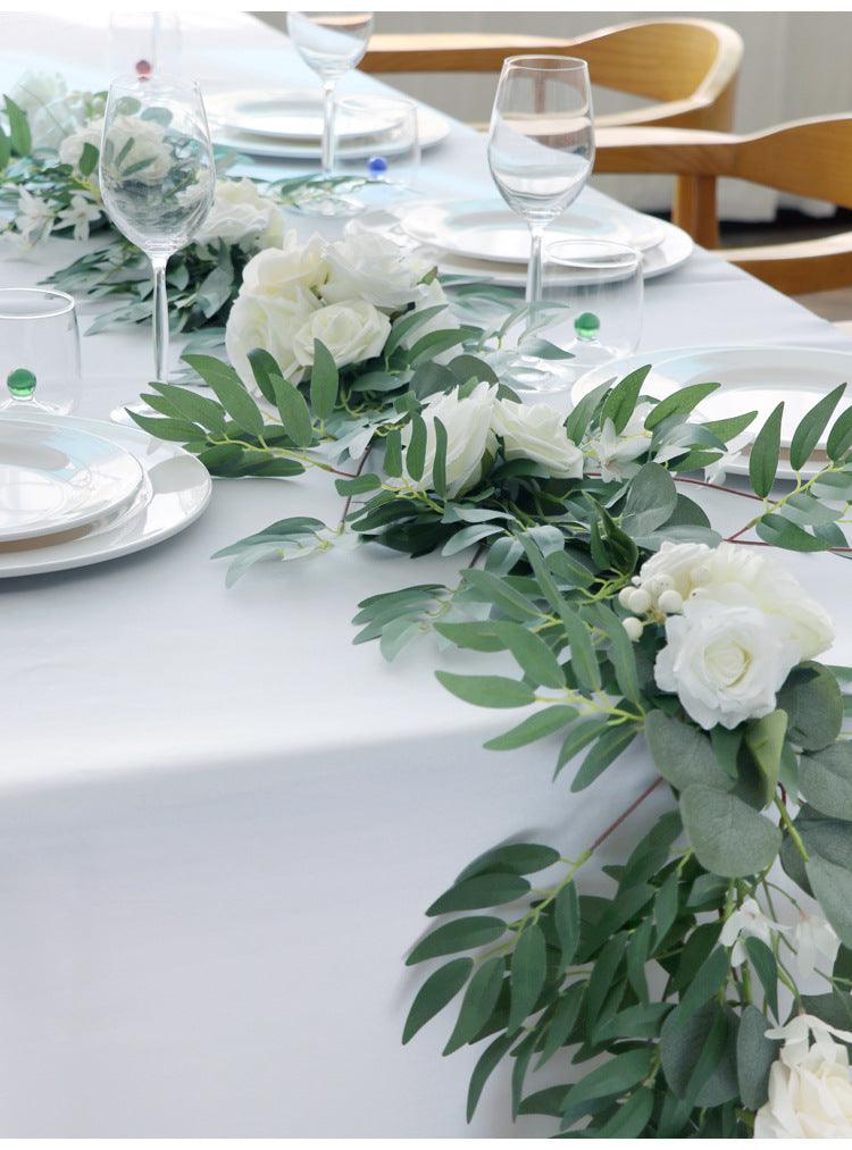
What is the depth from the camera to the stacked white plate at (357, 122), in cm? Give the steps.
Edges: (211, 125), (449, 129)
True span across the view ≈ 31.5 cm
Span in pixels = √((449 - 211)² + (129 - 125)²) = 238 px
Focal length ≈ 1420 px
Depth = focal length · true span / span in pixels = 1420 · 31.5 / 238 = 187.9 cm
